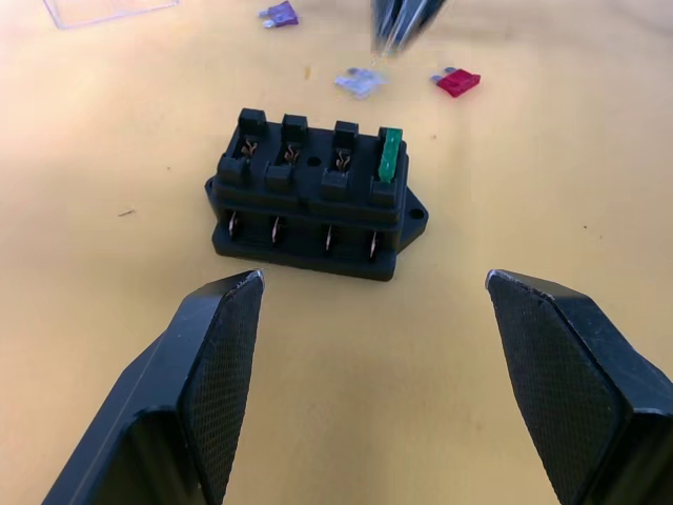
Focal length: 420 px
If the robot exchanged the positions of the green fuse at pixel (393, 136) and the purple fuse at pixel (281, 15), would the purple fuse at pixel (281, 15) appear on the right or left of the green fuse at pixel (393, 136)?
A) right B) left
A
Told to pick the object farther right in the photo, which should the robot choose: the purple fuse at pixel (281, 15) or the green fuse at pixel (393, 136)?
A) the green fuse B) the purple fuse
A
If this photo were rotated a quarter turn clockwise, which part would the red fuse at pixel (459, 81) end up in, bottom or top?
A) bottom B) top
A
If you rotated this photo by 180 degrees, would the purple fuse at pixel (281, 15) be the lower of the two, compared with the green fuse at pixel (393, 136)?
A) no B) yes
B
